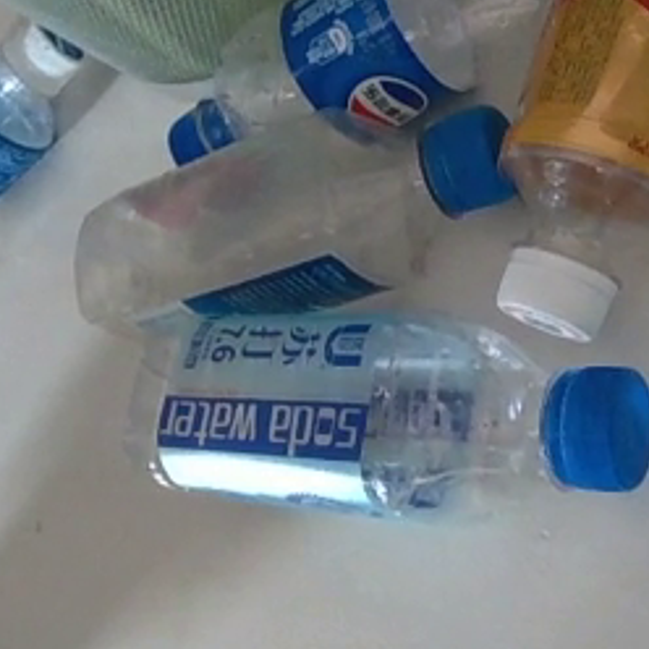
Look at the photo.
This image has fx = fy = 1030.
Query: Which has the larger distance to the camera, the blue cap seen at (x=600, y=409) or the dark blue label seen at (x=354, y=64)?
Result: the dark blue label
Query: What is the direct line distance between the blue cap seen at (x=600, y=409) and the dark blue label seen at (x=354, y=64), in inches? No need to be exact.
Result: about 6 inches
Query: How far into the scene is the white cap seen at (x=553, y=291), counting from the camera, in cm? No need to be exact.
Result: about 28 centimeters
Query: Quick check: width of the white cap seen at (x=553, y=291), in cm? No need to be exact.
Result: about 3 centimeters
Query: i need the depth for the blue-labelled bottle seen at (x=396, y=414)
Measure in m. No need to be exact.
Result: about 0.27 meters
